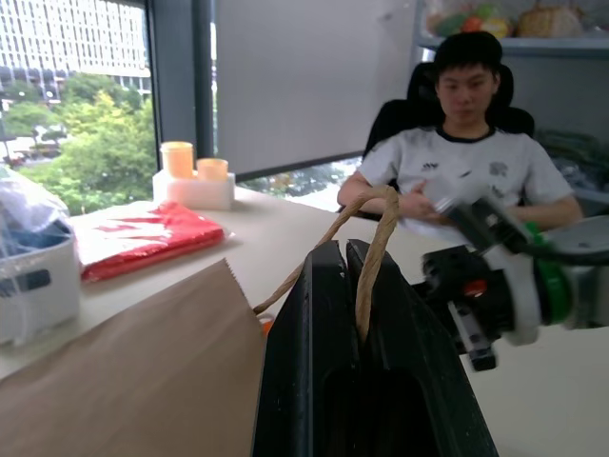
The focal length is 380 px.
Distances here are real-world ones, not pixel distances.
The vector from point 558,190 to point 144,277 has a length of 95.9cm.
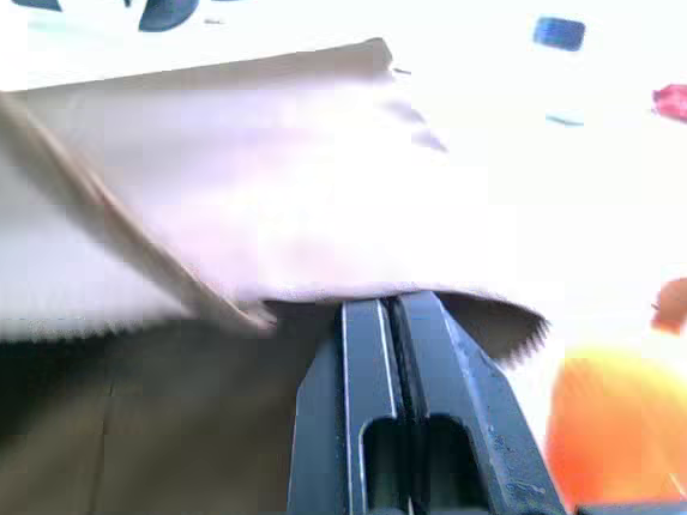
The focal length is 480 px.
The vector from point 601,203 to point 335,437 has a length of 29.4cm.
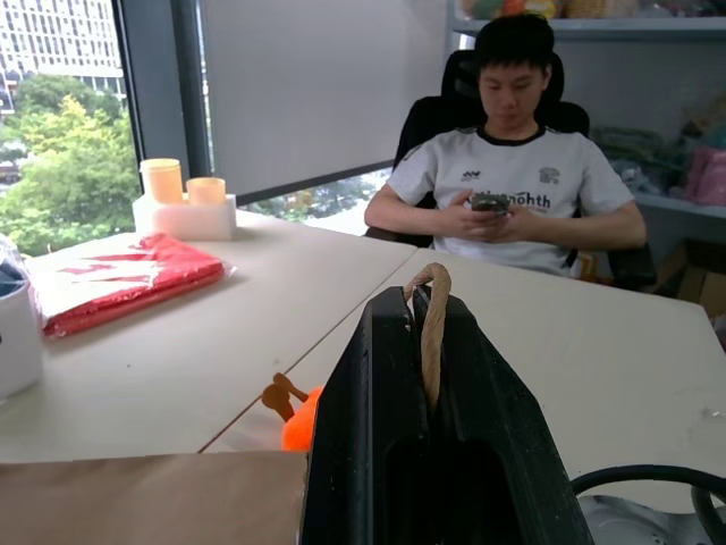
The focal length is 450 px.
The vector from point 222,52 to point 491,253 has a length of 67.8cm.
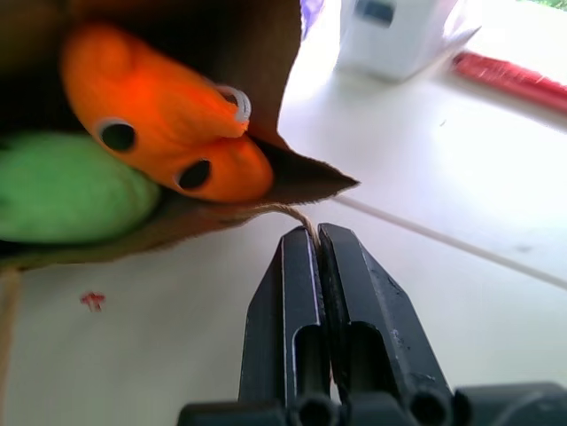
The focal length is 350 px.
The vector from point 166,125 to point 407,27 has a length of 29.6cm.
